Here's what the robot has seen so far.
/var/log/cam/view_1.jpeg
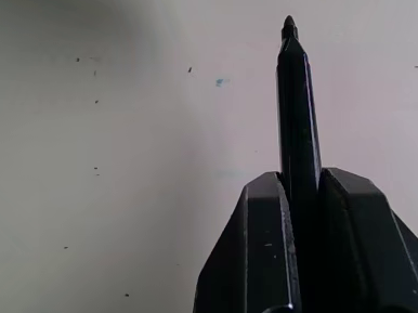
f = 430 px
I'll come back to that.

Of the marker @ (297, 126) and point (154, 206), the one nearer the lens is the marker @ (297, 126).
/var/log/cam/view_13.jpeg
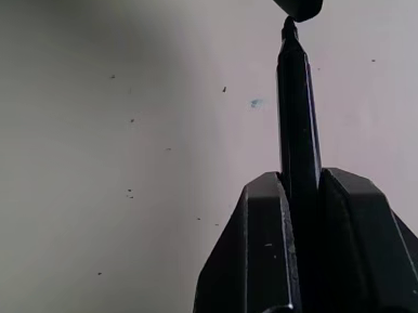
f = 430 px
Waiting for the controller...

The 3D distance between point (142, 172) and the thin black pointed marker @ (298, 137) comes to 0.06 m.
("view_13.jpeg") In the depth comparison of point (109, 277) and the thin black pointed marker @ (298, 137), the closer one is the thin black pointed marker @ (298, 137).
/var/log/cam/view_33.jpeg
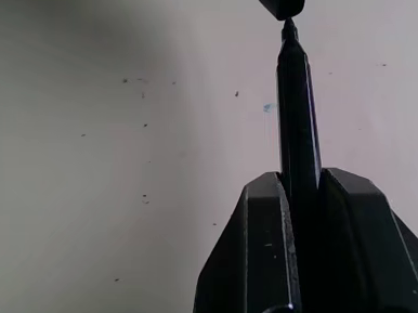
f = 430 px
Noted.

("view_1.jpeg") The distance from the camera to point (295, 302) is 0.06 m.
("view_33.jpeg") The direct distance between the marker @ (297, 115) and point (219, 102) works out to 0.06 m.
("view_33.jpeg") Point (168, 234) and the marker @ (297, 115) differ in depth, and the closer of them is the marker @ (297, 115).
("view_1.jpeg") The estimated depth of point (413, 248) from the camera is 0.06 m.
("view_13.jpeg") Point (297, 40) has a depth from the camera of 0.11 m.
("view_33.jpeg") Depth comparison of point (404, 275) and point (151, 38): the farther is point (151, 38).
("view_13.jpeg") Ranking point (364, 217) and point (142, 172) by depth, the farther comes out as point (142, 172).
